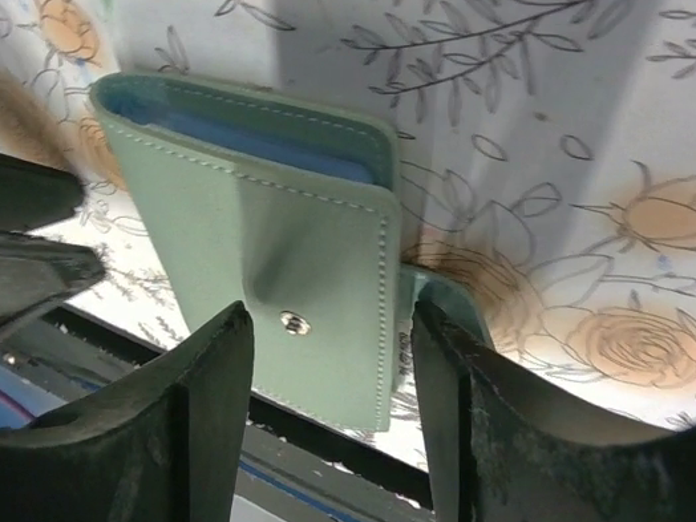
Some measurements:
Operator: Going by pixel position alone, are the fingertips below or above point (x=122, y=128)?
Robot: Below.
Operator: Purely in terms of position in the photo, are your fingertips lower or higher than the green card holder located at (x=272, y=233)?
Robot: Lower.
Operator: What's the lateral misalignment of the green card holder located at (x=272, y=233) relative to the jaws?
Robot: Left: 1.3 centimeters.
